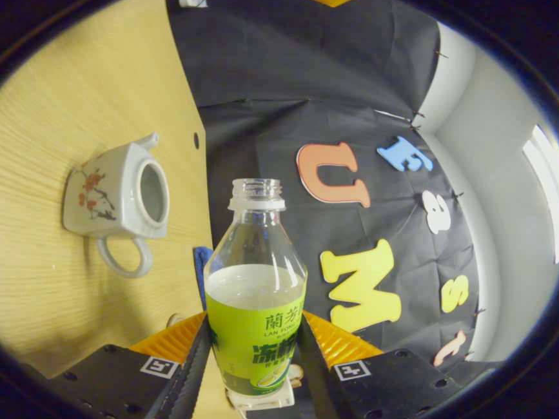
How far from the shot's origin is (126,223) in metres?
0.094

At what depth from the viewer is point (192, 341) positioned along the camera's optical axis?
0.084m

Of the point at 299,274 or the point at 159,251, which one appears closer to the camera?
the point at 299,274

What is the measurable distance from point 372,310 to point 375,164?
2.474ft

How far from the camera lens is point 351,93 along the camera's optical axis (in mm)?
1019

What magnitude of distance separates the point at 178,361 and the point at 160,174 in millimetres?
150

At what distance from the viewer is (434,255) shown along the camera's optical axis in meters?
0.778

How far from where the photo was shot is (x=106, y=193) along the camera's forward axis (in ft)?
0.301

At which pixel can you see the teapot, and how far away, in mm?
(119, 198), 92 mm

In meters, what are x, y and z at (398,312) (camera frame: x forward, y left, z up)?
(0.618, -0.484, -0.443)

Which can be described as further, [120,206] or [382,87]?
[382,87]

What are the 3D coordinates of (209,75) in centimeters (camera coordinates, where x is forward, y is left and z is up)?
(73.7, 30.4, 72.4)

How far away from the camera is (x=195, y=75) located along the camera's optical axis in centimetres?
71.0

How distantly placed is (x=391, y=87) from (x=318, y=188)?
1.051 m

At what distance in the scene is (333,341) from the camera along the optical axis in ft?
0.300

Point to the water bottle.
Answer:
[255,289]

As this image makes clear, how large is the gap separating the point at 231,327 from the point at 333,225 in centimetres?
69.0

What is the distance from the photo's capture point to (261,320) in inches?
3.68

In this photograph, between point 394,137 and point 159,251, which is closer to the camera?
point 159,251
